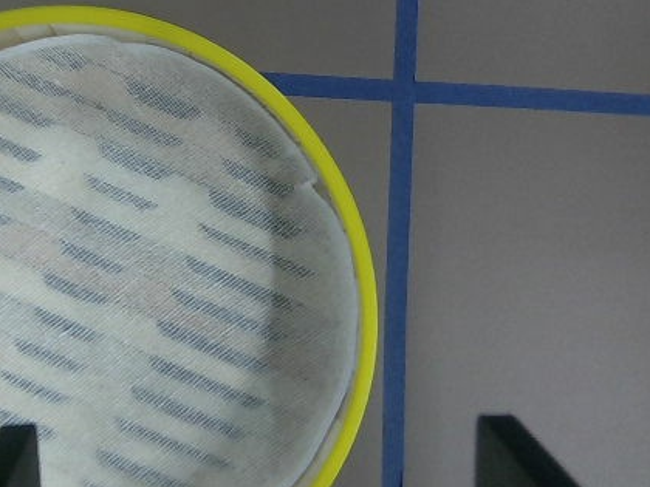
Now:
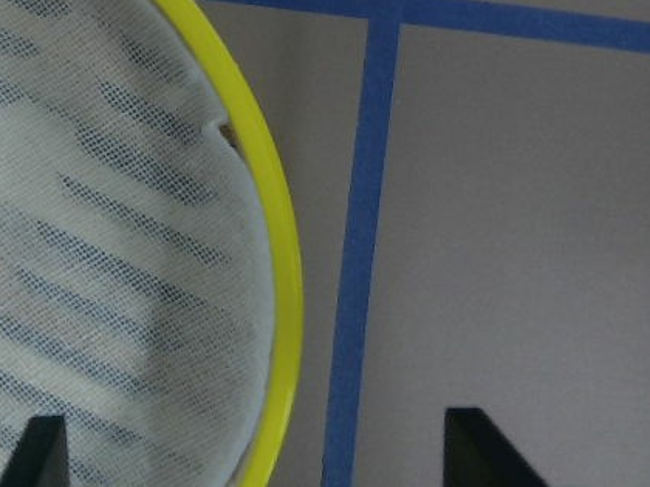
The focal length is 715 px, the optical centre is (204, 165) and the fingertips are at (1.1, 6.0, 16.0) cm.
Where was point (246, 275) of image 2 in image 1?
[331, 283]
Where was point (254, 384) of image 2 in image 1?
[344, 355]
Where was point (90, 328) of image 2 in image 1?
[226, 327]
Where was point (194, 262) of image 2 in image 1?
[294, 276]
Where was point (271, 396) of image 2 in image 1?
[362, 358]
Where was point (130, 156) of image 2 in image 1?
[246, 208]
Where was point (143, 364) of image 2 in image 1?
[263, 349]
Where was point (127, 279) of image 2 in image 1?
[249, 291]
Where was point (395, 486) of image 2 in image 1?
[435, 431]
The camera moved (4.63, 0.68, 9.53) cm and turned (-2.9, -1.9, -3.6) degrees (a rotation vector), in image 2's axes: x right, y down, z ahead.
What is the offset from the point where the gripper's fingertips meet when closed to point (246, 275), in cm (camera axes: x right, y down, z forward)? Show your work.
Match in image 1: (331, 283)
Lens distortion: small
Corrected for the turn = (331, 283) rotated by (2.9, 1.9, 3.6) degrees = (348, 255)
Shift in x = 348 - 246 = 102 px
Pixels from centre = 348 - 204 = 144 px
Depth = (focal length · move right - pixels from centre · move ahead) / shift = (715 · 4.63 - 144 · 9.53) / 102 = (3310.45 - 1372.32) / 102 = 1938.13 / 102 = 19.0 cm
Right of the camera = (x - centre x) · depth / focal length = (246 - 204) · 19.0 / 715 = 1.1 cm
Down from the camera = (y - centre y) · depth / focal length = (275 - 165) · 19.0 / 715 = 2.9 cm
From the fingertips = (right, down, depth) - fingertips = (1.1, 2.9, 19.0) - (1.1, 6.0, 16.0) = (0.0, -3.1, 3.0) cm
Between the fingers? no
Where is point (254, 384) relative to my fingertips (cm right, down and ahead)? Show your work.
Match in image 1: (344, 355)
Lens distortion: small
Corrected for the turn = (344, 355) rotated by (2.9, 1.9, 3.6) degrees = (356, 327)
Shift in x = 356 - 254 = 102 px
Pixels from centre = 356 - 204 = 152 px
Depth = (focal length · move right - pixels from centre · move ahead) / shift = (715 · 4.63 - 152 · 9.53) / 102 = (3310.45 - 1448.56) / 102 = 1861.89 / 102 = 18.3 cm
Right of the camera = (x - centre x) · depth / focal length = (254 - 204) · 18.3 / 715 = 1.3 cm
Down from the camera = (y - centre y) · depth / focal length = (384 - 165) · 18.3 / 715 = 5.6 cm
From the fingertips = (right, down, depth) - fingertips = (1.3, 5.6, 18.3) - (1.1, 6.0, 16.0) = (0.2, -0.4, 2.3) cm
Between the fingers? no
